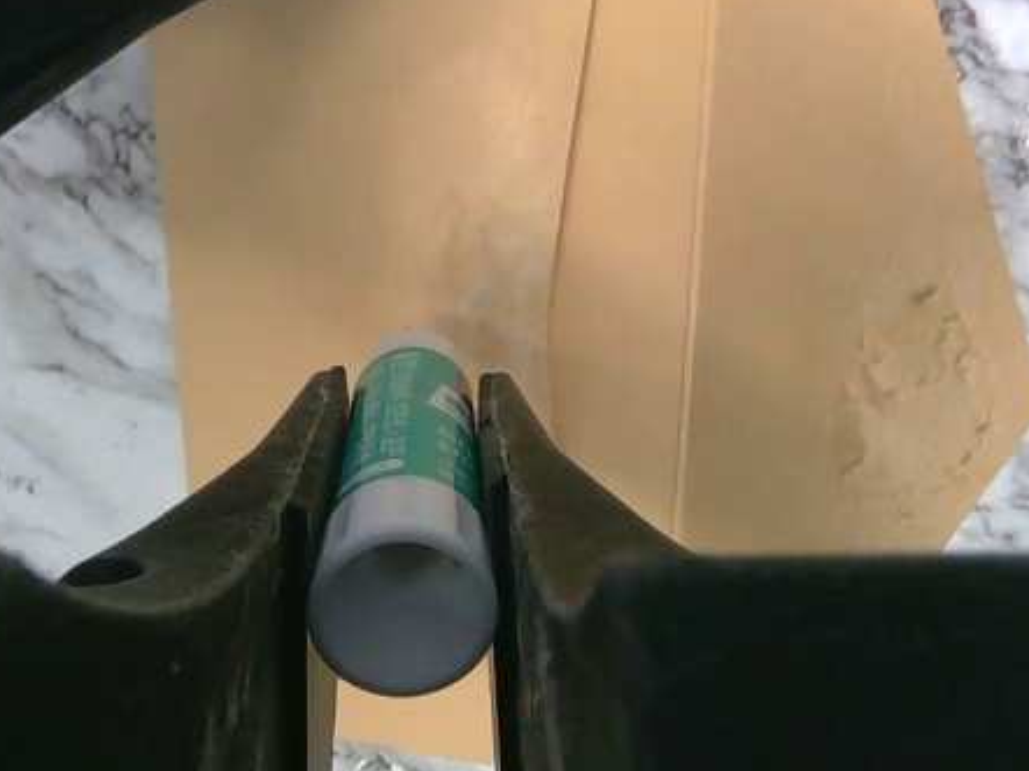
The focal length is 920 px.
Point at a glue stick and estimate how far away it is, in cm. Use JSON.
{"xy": [403, 602], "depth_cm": 9.4}
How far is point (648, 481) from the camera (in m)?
0.190
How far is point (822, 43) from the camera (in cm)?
16.1
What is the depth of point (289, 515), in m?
0.091
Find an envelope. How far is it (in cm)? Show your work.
Location: (580, 96)
Edge pixels: (165, 168), (961, 114)
Apparent span = √((961 - 165)² + (168 - 114)²) = 798 px
Physical span ≈ 15.5 cm
Depth = focal length · physical span / apparent span = 920 · 15.5 / 798 = 17.9 cm
